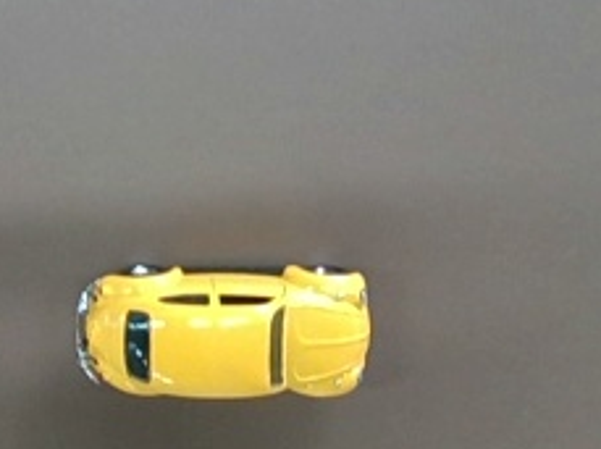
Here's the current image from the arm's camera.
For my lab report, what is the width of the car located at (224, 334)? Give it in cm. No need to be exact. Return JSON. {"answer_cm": 5}
